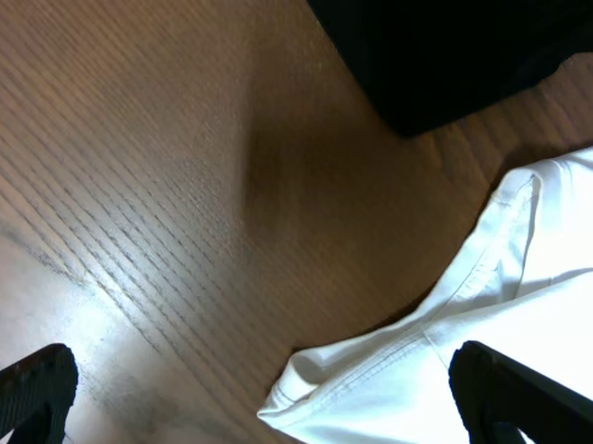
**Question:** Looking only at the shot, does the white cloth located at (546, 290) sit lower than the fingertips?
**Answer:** no

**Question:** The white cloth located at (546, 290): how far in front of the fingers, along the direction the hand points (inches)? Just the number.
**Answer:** 4.3

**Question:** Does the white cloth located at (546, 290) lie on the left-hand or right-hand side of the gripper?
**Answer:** right

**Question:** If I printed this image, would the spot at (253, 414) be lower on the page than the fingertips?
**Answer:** yes

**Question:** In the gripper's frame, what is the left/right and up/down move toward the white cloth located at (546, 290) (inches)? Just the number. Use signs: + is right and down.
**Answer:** 6.1, 2.3

